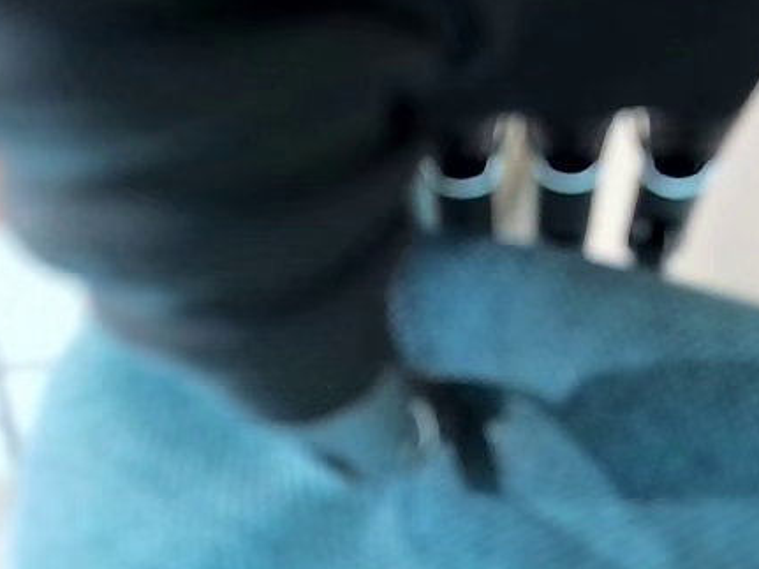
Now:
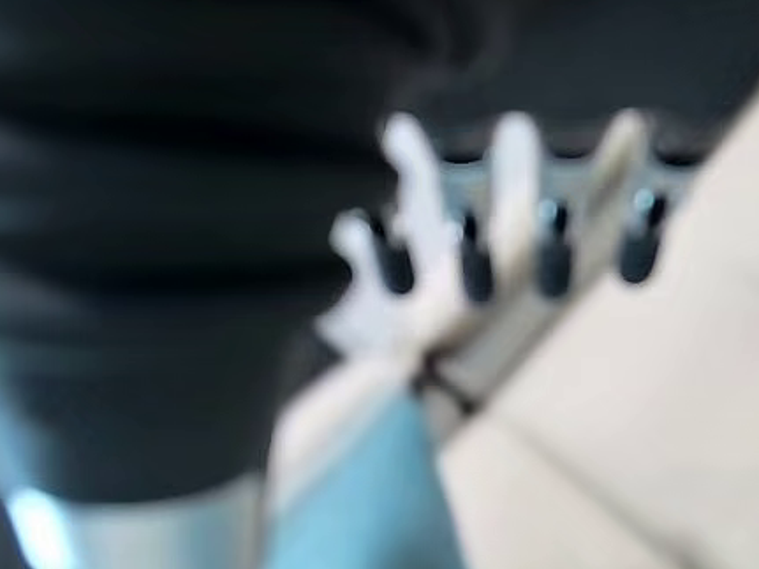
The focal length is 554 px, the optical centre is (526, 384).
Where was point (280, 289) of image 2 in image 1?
on the gripper
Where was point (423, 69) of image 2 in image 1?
on the gripper
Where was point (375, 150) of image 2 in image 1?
on the gripper
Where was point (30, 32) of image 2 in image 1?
on the gripper
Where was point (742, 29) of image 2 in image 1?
on the gripper
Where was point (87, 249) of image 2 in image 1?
on the gripper
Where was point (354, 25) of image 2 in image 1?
on the gripper
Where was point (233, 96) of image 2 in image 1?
on the gripper
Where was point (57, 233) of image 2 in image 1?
on the gripper
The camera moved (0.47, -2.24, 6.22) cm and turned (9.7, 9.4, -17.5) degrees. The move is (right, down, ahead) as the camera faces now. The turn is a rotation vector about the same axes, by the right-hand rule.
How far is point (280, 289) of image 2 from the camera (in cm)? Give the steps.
In image 1: it moves with the camera, so can't triangulate
Depth ≈ 5.7 cm
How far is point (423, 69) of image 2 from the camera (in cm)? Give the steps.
In image 1: it moves with the camera, so can't triangulate
Depth ≈ 5.4 cm
